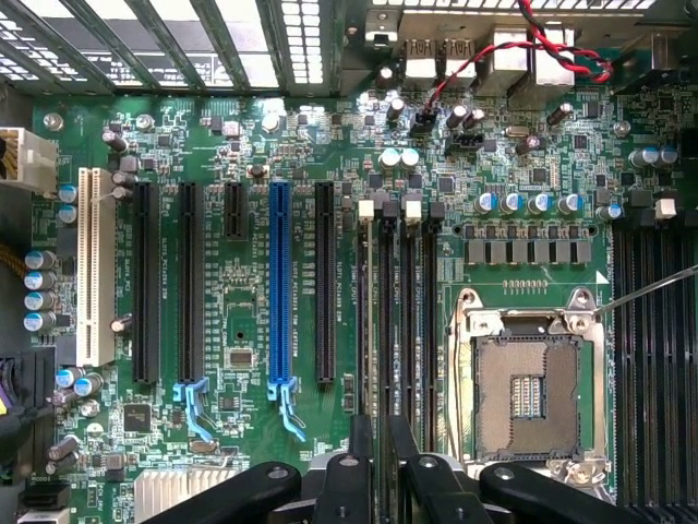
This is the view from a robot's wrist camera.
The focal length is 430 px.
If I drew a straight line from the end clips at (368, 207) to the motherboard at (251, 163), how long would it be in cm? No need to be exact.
Roughly 6 cm in a straight line.
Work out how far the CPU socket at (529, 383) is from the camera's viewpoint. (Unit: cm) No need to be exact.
About 20 cm.
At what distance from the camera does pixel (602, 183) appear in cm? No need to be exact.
I'd say 21 cm.
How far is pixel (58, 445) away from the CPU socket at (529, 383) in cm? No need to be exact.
About 22 cm.
